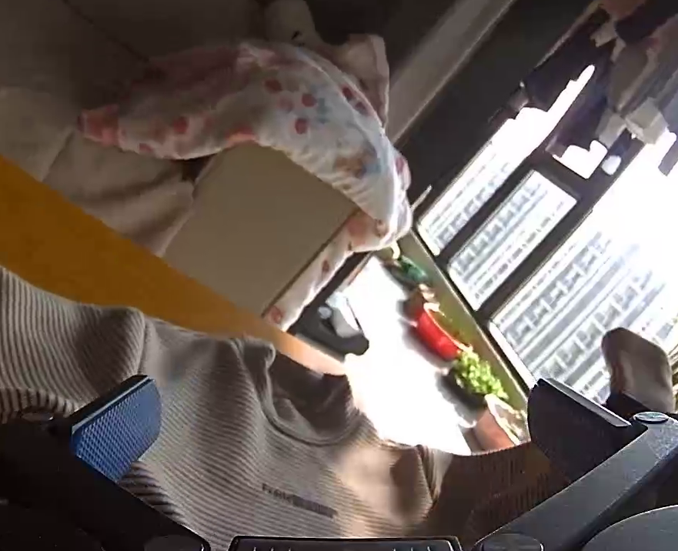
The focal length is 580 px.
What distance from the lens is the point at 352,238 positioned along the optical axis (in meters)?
0.962

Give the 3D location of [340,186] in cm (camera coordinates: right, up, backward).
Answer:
(0.2, 13.3, -85.7)

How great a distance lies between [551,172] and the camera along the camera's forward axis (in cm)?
334.5

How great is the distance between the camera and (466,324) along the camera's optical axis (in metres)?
3.160

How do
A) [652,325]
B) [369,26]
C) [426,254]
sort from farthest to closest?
[426,254], [652,325], [369,26]

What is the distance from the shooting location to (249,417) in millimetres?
326

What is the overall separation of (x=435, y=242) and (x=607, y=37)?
2011mm

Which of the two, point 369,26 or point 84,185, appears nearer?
point 84,185

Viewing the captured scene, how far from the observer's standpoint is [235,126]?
0.762 metres

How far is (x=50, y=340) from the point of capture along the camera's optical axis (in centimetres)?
27.2

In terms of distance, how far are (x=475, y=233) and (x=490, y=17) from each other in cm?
268.5

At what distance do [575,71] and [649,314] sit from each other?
1212mm

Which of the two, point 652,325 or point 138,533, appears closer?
point 138,533

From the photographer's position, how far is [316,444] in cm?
37.1

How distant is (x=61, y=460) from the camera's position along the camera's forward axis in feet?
0.272

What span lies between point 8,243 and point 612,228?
9.712 ft

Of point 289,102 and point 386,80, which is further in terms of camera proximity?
point 386,80

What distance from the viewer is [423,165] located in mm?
1457

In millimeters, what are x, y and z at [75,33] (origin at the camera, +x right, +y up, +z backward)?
(-520, 468, -974)

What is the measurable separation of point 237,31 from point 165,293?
3.638 feet

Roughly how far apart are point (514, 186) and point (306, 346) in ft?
11.054

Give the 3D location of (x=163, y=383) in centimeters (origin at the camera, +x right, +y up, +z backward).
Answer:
(-9.6, -6.0, -30.4)

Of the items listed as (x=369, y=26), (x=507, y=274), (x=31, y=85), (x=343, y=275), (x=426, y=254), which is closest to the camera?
(x=31, y=85)
